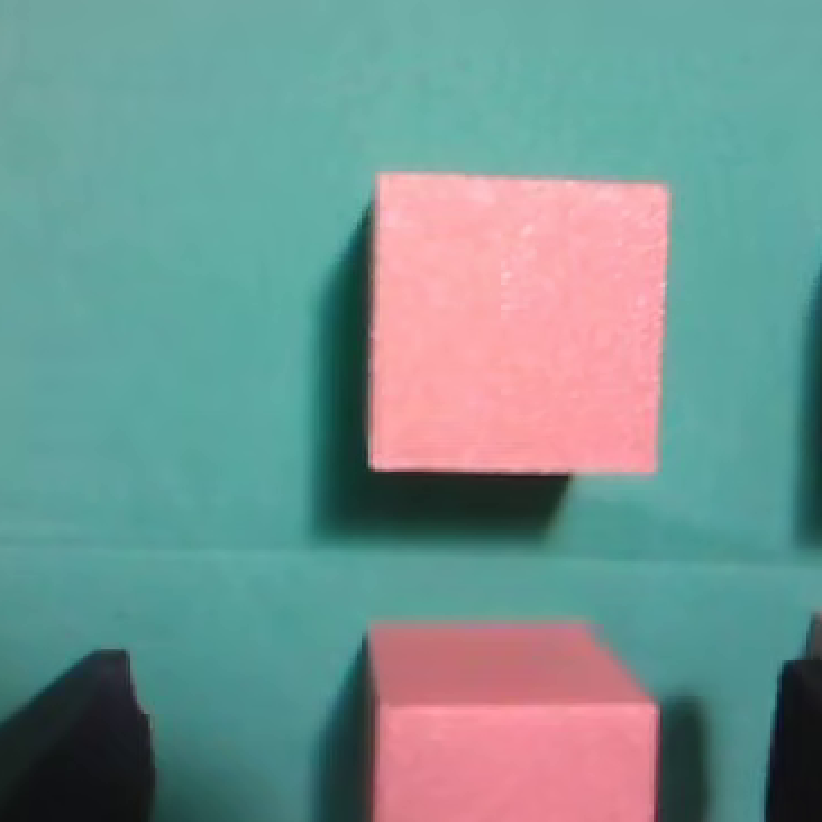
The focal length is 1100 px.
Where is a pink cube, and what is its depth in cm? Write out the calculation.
Position in the image: (517, 737)
Edge pixels: (374, 802), (655, 804)
Apparent size = sqrt((655 - 374)^2 + (804 - 802)^2) = 281 px
Physical size: about 2.9 cm
Distance from the camera = focal length * physical size / apparent size = 1100 * 2.9 / 281 = 11.4 cm
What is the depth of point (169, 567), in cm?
13.8
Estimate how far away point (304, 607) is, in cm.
14.0
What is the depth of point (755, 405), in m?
0.14
